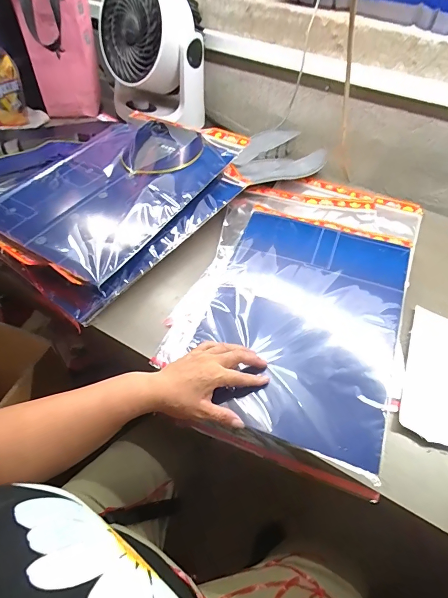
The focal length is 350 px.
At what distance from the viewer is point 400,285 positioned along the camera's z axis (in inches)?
22.52

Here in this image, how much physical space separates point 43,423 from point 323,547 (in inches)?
34.00

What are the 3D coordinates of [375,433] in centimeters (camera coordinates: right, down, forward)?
(18.8, 17.0, 42.7)

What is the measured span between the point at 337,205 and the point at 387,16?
1.165ft

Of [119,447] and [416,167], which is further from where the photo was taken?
[416,167]

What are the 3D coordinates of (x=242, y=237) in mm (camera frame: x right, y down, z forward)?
(33, -106, 652)

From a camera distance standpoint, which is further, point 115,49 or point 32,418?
point 115,49

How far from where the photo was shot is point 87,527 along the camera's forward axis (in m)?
0.25

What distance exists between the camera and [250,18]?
2.784 feet

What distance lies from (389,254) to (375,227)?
0.13m

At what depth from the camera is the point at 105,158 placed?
2.442 ft

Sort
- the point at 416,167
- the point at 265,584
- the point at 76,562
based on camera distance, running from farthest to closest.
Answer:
the point at 416,167, the point at 265,584, the point at 76,562

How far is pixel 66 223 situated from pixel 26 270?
104 millimetres

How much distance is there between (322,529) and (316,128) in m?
1.02

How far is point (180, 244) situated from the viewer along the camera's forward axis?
624 millimetres

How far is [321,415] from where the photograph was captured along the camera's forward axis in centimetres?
44.9

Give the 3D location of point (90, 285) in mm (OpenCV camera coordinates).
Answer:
(-198, -17, 531)

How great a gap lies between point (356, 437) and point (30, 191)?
0.70 m

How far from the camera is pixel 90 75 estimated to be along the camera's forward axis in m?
0.94

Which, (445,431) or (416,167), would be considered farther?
(416,167)

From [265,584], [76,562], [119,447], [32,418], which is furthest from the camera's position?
[119,447]

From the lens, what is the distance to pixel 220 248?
25.58 inches

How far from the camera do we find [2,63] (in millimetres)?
837
